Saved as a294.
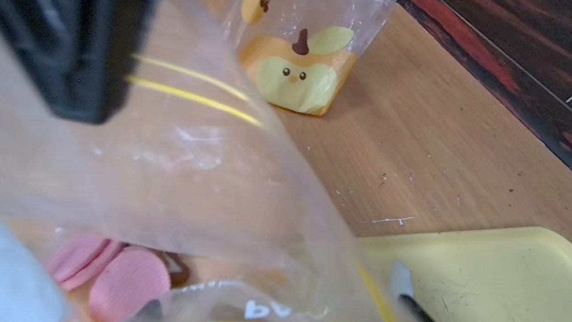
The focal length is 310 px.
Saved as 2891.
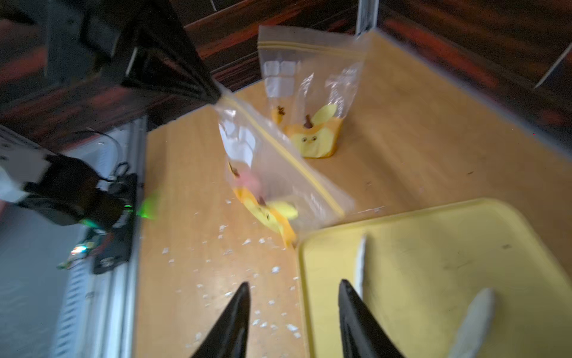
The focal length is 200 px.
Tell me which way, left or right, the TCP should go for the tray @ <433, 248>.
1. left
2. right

2

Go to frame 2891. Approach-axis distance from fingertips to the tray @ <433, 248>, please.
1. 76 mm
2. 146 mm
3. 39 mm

2

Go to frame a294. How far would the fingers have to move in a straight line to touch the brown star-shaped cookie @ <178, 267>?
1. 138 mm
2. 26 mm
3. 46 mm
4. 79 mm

1

